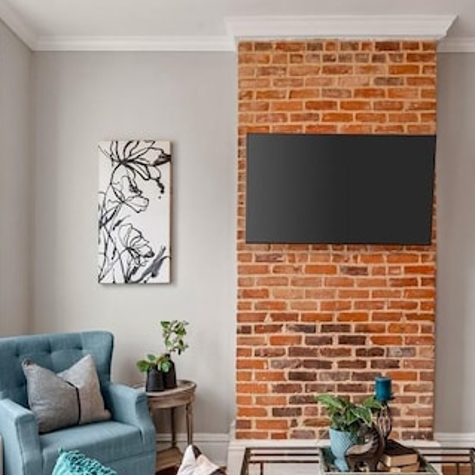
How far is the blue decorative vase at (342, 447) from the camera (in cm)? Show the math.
Edges: (343, 430), (343, 471)
Real size ≈ 17.2 cm
Size in pixels = 471 - 430 = 41 px
Focal length ≈ 550 px
Distance = focal length * real size / size in pixels = 550 * 17.2 / 41 = 230.7 cm
